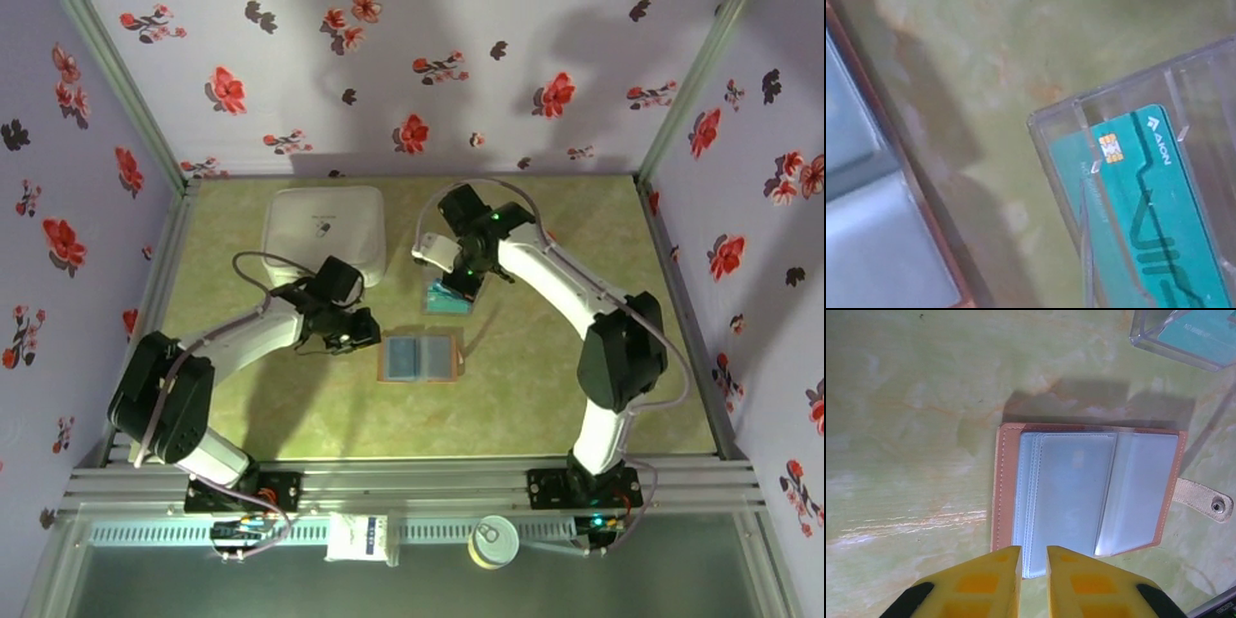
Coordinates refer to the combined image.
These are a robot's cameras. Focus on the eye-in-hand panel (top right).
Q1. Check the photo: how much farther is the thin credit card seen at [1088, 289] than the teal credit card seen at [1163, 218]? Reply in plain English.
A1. About 3.9 cm.

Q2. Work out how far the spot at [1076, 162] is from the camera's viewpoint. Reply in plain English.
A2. 20.4 cm or so.

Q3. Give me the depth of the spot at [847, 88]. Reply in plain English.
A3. Somewhere near 20.9 cm.

